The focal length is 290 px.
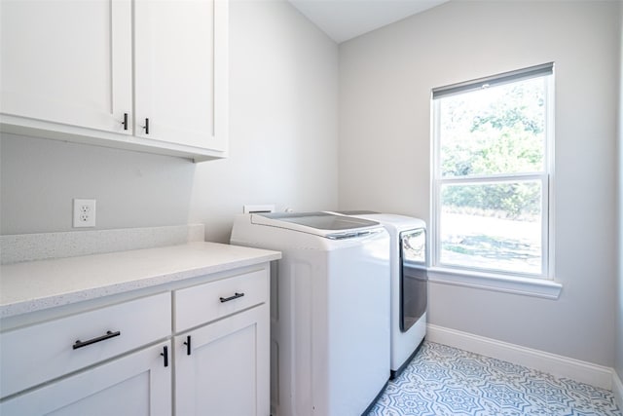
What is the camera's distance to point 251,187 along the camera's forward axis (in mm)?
1997

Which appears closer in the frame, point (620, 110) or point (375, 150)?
point (620, 110)

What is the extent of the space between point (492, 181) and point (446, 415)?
156 cm

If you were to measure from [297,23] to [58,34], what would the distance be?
1852 millimetres

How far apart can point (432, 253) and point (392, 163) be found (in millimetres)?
838

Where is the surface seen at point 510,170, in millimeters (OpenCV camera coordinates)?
(1429, -266, 2078)

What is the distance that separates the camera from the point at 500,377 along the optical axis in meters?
1.86

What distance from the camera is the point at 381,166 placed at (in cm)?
262

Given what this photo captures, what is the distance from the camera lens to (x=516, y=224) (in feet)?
6.77

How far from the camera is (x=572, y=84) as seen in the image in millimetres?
1810

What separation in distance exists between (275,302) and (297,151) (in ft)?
4.45

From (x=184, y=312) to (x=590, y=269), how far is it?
2281 millimetres

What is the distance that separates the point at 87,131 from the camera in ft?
3.38

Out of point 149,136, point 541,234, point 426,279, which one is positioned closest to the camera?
point 149,136

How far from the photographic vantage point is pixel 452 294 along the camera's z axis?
2.27 metres

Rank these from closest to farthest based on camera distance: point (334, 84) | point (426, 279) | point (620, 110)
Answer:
point (620, 110), point (426, 279), point (334, 84)

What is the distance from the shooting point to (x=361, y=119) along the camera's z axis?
274cm

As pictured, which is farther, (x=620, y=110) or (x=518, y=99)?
(x=518, y=99)

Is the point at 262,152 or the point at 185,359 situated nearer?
the point at 185,359

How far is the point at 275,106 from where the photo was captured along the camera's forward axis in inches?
86.0

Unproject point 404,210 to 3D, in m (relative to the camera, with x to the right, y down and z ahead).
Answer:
(0.80, 0.03, 2.49)

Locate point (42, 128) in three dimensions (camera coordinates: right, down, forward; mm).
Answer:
(-870, -258, 936)

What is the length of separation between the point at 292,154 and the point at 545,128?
1780 millimetres
